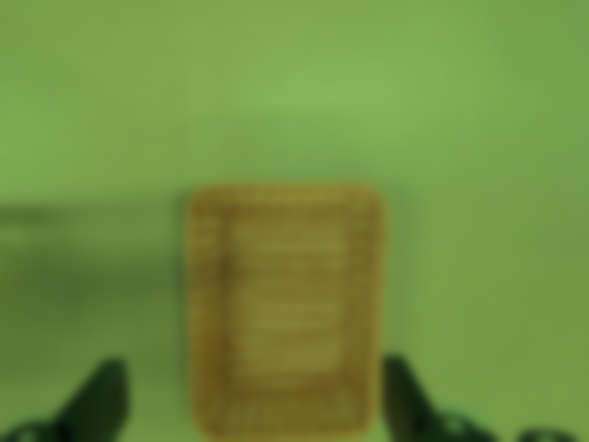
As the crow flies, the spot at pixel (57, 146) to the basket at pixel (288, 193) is 0.307 metres.
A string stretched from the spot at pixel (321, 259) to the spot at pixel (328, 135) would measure 0.165 metres.
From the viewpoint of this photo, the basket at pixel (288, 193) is 0.529 metres away.
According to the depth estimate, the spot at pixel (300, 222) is 0.575 metres from the camera.
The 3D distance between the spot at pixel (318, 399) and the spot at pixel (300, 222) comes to 0.249 metres.
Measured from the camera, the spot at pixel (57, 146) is 0.547 metres away.
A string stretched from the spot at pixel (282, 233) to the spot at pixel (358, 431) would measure 0.274 metres.
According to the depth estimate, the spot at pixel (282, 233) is 0.577 metres from the camera.
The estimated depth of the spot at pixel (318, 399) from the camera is 0.609 metres.
